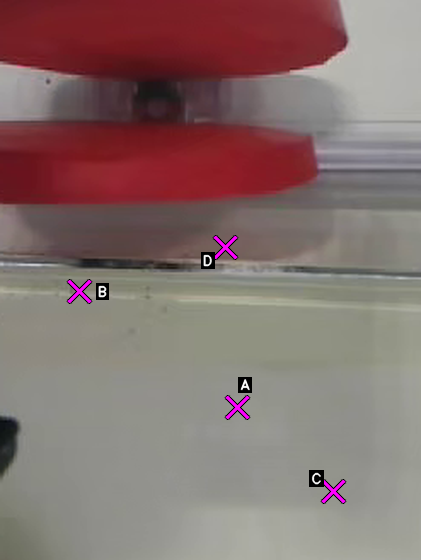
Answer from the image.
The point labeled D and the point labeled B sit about 4.0 cm from each other.
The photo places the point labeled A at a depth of 21.8 cm.
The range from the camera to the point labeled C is 21.7 cm.
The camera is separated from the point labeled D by 21.5 cm.
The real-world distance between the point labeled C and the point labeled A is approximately 3.1 cm.
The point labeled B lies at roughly 21.9 cm from the camera.
